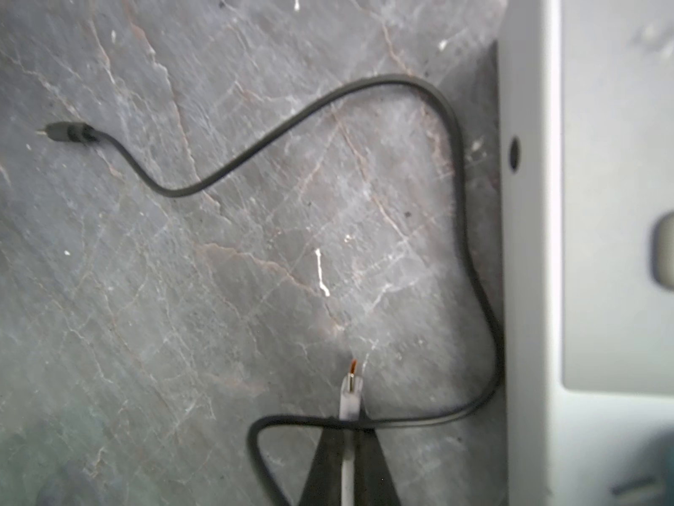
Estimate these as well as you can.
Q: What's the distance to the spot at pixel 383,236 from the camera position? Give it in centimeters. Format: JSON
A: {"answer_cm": 8.8}
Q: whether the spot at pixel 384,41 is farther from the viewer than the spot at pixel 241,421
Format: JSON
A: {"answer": false}
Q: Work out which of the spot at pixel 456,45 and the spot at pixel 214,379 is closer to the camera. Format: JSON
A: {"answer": "spot at pixel 456,45"}
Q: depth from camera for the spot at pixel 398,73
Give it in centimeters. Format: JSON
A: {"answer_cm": 8.1}
